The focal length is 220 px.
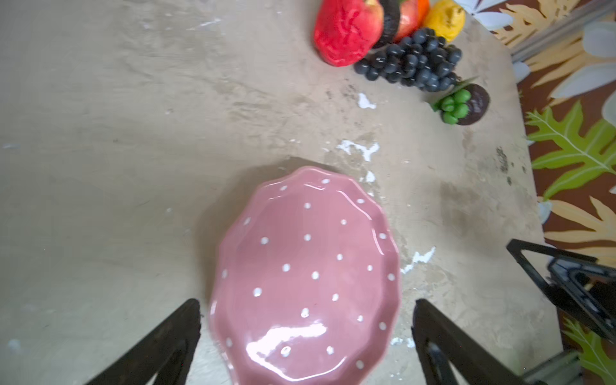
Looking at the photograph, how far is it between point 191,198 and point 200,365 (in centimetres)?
12.1

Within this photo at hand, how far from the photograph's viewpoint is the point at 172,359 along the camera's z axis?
80 mm

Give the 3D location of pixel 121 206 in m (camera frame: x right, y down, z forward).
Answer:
(-0.135, 0.011, 0.157)

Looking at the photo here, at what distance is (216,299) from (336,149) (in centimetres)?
18.7

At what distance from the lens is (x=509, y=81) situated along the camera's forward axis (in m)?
0.563

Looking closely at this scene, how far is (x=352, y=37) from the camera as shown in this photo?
23.0cm

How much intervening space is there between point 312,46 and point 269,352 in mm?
311

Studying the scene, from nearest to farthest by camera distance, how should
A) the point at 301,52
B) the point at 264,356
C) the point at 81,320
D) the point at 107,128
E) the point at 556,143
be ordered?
1. the point at 81,320
2. the point at 107,128
3. the point at 264,356
4. the point at 301,52
5. the point at 556,143

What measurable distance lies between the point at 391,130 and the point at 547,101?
0.620m

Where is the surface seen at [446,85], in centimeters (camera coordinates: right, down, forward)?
(21.7, -15.3, 33.5)

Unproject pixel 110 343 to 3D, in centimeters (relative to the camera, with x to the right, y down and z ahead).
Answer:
(-13.0, 9.5, 14.3)

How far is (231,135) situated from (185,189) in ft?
0.200

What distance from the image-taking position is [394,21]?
27.0 centimetres

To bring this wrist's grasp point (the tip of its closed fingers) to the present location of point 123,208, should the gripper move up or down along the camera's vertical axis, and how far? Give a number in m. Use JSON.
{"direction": "up", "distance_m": 0.038}

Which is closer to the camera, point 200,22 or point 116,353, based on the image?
point 116,353

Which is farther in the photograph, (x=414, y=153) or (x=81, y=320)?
(x=414, y=153)

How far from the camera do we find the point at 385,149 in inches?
11.66

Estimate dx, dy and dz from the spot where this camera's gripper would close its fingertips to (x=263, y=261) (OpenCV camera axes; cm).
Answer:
(-3.9, 1.1, 10.3)

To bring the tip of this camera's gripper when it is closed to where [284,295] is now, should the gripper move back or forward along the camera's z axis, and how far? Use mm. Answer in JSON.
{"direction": "forward", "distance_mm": 107}

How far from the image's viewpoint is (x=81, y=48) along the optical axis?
0.161 metres

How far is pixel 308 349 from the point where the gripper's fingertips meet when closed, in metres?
0.143

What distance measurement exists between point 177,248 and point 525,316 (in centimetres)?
59.2

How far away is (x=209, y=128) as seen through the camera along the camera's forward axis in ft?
0.638

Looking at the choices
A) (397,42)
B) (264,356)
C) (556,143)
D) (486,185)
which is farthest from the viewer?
(556,143)

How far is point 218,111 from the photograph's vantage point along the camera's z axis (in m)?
0.200

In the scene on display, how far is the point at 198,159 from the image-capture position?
186 millimetres

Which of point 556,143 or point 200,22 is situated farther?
point 556,143
